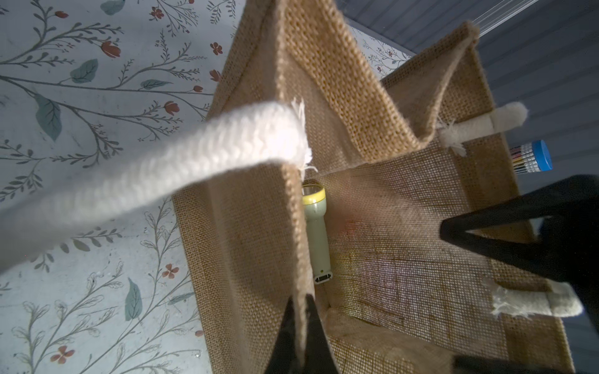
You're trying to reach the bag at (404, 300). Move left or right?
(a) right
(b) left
a

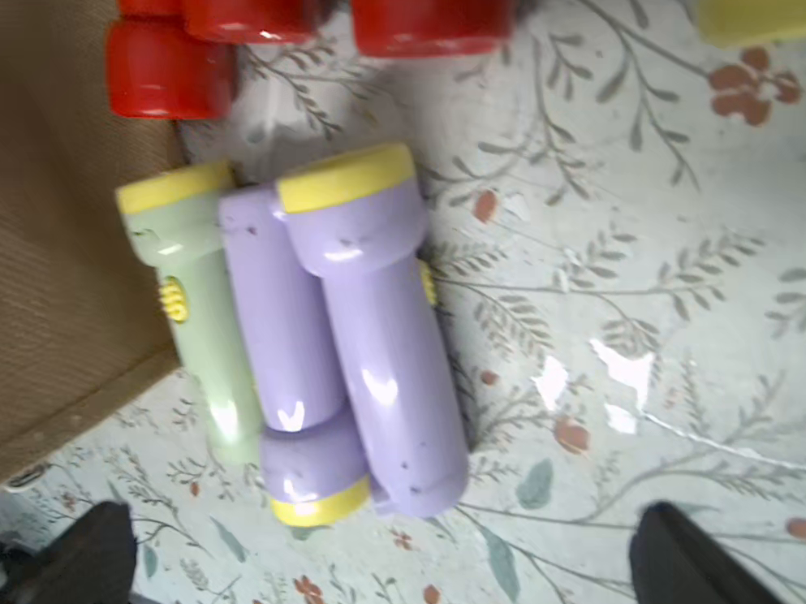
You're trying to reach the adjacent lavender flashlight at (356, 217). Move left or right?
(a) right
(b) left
b

